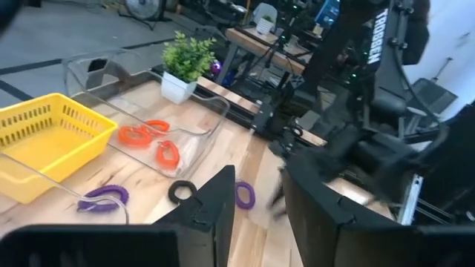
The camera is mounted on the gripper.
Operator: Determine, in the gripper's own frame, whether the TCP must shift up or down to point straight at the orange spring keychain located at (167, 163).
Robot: You'd move down.
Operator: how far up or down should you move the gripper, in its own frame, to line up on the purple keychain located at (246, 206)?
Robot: It's 212 mm down.
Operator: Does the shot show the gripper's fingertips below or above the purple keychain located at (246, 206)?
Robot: In the shot, the gripper's fingertips are above the purple keychain located at (246, 206).
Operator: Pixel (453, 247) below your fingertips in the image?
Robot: Yes.
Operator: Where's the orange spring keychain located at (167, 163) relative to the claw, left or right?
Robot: Looks like left.
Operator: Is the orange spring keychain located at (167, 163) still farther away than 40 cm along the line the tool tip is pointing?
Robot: no
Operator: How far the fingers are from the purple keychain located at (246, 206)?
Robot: That's about 342 mm.
